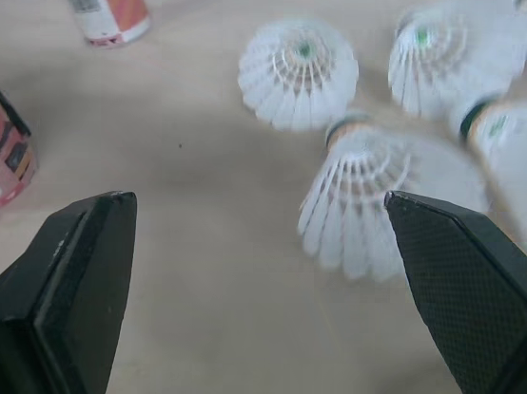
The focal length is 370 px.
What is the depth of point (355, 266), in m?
0.148
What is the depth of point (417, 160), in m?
0.163
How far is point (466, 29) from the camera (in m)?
0.196
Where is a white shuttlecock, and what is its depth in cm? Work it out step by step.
Location: (297, 78)
Edges: (239, 75), (357, 75)
Size in the image = 357 - 239 = 118 px
True size ~ 7.1 cm
Distance = focal length * true size / size in the image = 370 * 7.1 / 118 = 22.3 cm
